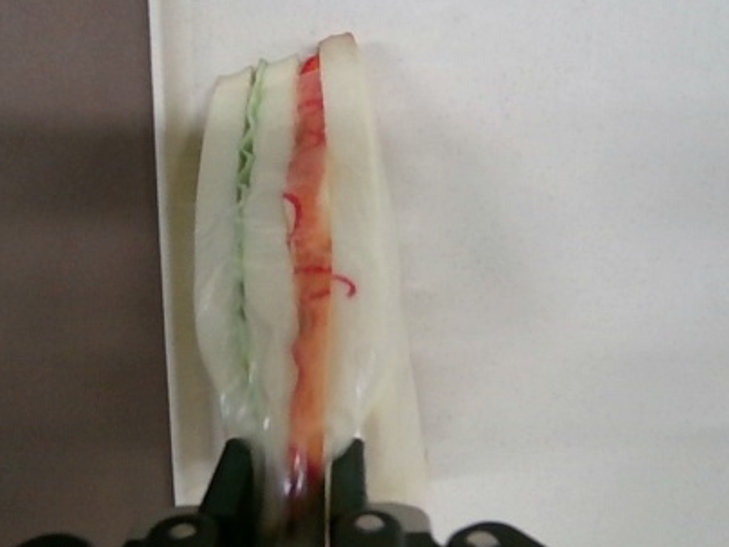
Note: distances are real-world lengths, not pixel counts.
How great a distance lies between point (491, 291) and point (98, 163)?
0.139 metres

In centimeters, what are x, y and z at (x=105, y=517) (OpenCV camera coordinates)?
(-9.4, 8.8, 26.3)

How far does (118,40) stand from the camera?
0.724ft

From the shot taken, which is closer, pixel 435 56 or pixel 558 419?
pixel 435 56

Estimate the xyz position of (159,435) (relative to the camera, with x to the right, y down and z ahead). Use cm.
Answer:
(-7.3, 5.7, 25.5)

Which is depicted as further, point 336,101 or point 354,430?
point 336,101

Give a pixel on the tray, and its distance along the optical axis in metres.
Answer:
[657, 152], 0.233 metres

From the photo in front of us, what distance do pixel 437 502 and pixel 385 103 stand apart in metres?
0.146

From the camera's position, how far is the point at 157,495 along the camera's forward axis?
10.30 inches

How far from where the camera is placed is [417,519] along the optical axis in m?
0.129

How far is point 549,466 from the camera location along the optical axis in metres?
0.262

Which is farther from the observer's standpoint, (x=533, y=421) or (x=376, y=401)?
(x=533, y=421)

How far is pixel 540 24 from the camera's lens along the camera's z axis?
0.221 meters

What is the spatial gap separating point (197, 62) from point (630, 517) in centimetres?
22.8

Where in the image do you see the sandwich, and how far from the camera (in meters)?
(296, 266), 0.161 meters

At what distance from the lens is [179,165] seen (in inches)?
9.00

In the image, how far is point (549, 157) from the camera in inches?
9.15

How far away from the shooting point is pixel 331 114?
189 millimetres

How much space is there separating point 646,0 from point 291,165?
0.134m
